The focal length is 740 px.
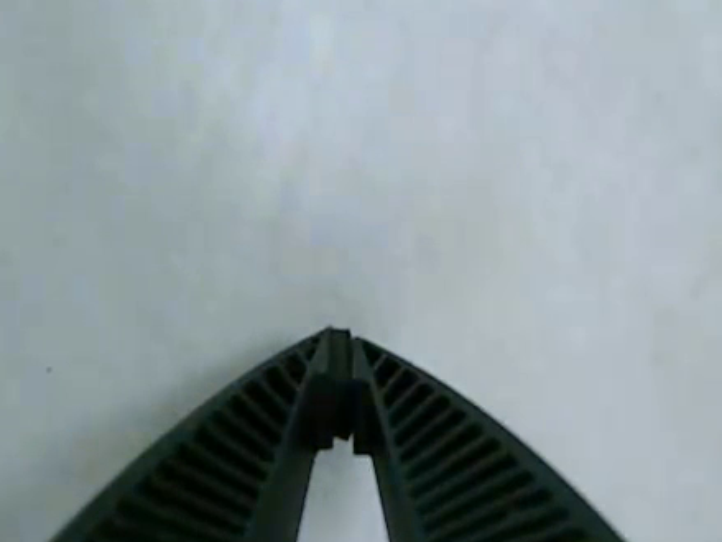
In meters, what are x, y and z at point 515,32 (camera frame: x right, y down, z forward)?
(0.029, -0.044, 0.135)

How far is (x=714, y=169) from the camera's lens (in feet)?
0.43

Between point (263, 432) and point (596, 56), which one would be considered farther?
point (596, 56)

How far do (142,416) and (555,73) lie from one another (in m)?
0.10

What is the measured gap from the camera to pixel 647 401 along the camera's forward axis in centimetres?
13.1

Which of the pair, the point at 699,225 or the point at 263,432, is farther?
the point at 699,225

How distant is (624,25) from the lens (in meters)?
0.13

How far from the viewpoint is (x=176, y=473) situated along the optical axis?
0.10 m

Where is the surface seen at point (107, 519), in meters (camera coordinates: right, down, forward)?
(-0.029, 0.029, 0.088)

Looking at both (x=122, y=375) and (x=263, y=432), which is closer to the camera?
(x=263, y=432)

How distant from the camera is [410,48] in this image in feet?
0.45

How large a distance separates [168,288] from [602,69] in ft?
0.29

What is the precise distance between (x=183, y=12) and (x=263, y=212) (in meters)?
0.04

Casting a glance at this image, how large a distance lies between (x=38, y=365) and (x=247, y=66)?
0.220 feet

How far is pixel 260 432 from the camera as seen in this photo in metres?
0.11

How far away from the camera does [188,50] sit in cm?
14.0

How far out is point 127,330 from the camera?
0.454 feet

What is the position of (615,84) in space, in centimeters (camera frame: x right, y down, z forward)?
(4.7, -3.4, 13.3)

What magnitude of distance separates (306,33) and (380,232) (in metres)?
0.04

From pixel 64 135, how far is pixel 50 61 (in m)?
0.01

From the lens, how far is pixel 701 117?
132 mm
